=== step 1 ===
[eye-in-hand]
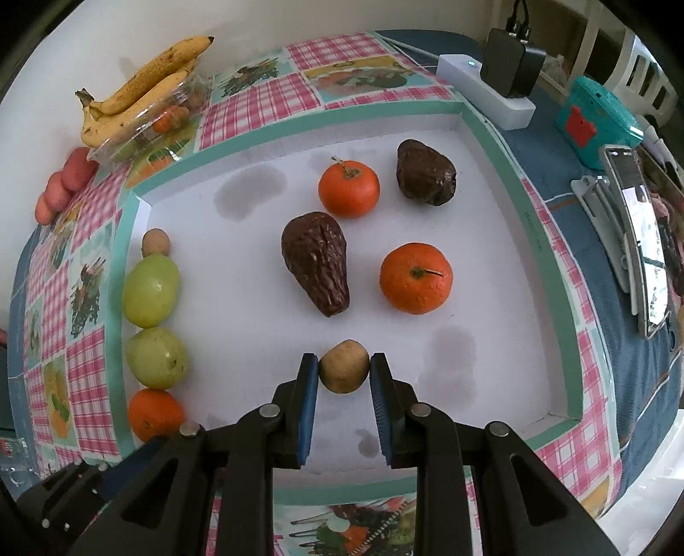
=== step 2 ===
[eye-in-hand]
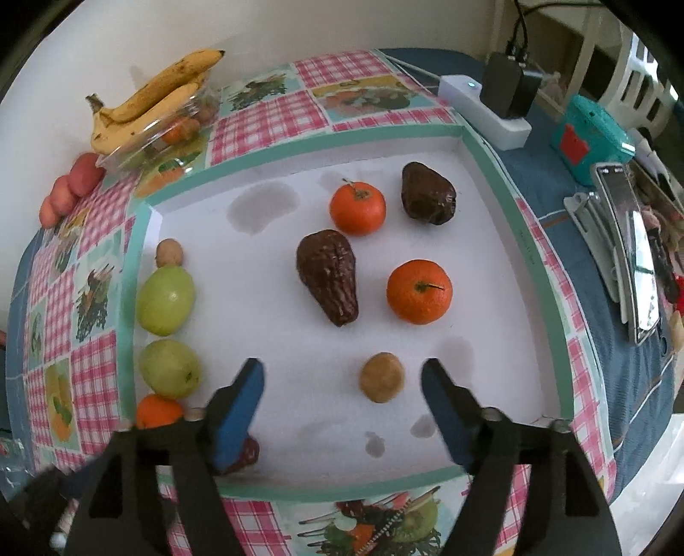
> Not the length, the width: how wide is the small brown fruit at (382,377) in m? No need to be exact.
0.03 metres.
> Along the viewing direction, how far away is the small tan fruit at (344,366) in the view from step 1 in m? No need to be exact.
0.12 metres.
